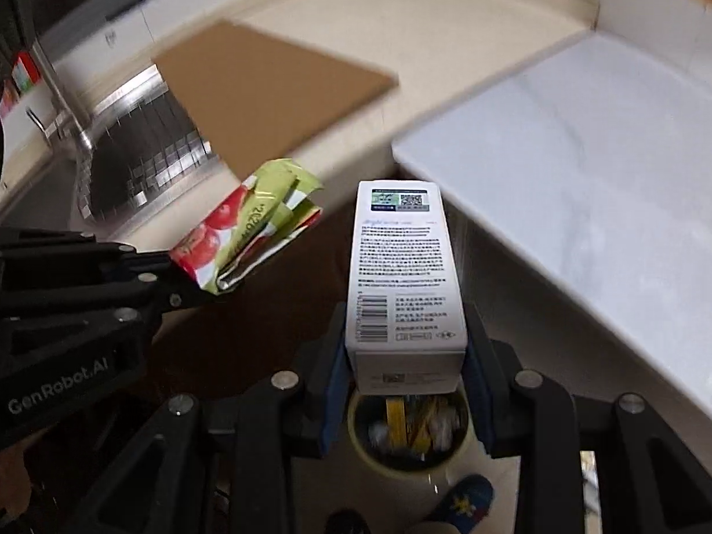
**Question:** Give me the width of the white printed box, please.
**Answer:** ~3.5 centimetres

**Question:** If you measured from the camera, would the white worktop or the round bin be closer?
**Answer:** The white worktop

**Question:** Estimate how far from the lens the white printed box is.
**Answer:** ~11.2 centimetres

